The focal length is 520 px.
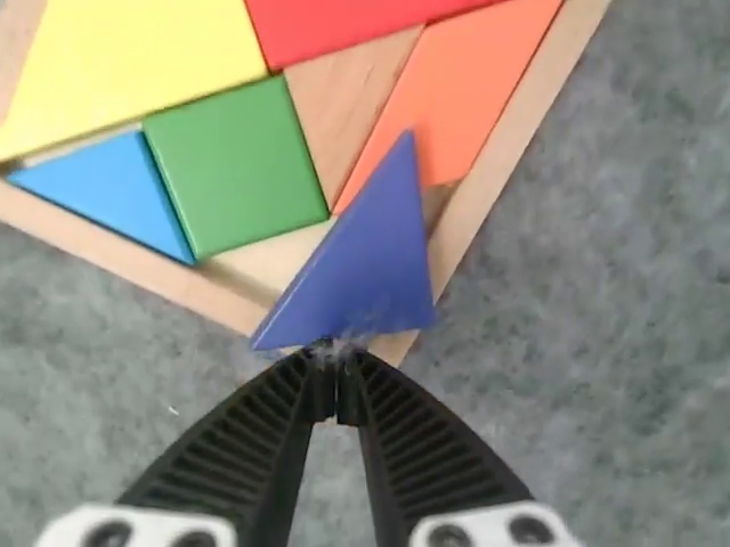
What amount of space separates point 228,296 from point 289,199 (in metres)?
0.03

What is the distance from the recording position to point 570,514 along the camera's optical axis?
0.16 m

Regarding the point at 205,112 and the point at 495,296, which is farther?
the point at 495,296

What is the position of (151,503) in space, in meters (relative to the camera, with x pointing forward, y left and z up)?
(0.077, 0.031, -0.035)

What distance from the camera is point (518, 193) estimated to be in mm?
140

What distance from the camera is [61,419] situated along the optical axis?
0.15 m

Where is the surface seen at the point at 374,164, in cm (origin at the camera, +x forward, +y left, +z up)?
(12.6, -0.4, 2.5)

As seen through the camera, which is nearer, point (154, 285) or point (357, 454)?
point (154, 285)

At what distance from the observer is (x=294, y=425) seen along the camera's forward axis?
0.10 meters

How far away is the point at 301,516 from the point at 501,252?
101 mm

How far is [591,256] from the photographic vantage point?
0.14 m

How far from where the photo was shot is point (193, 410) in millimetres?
152

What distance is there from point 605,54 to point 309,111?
76 millimetres

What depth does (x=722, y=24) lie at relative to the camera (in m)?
0.13

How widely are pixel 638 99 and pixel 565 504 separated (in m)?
0.12

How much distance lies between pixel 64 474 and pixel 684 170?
0.20 m

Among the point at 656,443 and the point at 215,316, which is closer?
the point at 215,316

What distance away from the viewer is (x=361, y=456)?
156mm

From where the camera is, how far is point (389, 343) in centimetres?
13.8

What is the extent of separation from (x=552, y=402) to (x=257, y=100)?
11.7 centimetres

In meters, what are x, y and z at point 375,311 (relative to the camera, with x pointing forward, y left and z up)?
(0.130, -0.004, -0.011)
